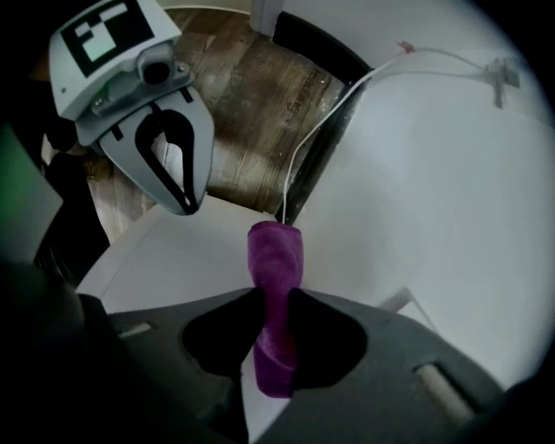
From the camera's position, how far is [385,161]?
4.96 inches

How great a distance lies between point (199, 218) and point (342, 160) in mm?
279

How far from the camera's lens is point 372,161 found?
14.5 centimetres

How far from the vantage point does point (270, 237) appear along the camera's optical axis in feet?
0.376

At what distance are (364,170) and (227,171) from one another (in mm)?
297

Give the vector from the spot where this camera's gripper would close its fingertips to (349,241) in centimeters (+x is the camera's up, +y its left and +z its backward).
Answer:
(2.9, -9.3, -4.1)

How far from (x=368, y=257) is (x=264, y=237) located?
0.109 m

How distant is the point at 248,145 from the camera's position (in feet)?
0.935

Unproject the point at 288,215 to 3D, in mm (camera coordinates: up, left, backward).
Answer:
(15, -22, -308)

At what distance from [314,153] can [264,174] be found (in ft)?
0.439

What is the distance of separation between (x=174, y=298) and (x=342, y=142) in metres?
0.344

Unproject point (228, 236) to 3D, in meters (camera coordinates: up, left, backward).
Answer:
(-0.026, 0.091, -0.227)

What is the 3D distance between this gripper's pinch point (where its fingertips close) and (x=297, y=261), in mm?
30

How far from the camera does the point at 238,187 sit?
0.335m

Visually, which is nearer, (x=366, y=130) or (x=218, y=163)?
(x=366, y=130)

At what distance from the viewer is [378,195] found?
0.128 metres

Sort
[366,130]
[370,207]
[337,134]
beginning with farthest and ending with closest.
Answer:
[337,134]
[366,130]
[370,207]

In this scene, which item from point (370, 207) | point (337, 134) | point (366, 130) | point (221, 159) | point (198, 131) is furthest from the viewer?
point (221, 159)

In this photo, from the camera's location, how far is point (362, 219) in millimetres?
140

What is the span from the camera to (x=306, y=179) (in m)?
0.276

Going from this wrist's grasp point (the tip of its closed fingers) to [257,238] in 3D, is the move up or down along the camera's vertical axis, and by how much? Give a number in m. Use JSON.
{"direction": "up", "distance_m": 0.038}

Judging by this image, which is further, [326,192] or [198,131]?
[326,192]

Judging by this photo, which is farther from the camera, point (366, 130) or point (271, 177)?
point (271, 177)

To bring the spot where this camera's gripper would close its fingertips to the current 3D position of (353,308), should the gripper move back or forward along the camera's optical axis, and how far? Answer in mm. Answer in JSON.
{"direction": "back", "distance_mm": 49}

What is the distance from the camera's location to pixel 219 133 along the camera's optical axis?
258 millimetres

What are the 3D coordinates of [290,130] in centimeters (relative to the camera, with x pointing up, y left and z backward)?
(22.2, -2.9, -28.0)

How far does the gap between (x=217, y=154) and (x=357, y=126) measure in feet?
1.009
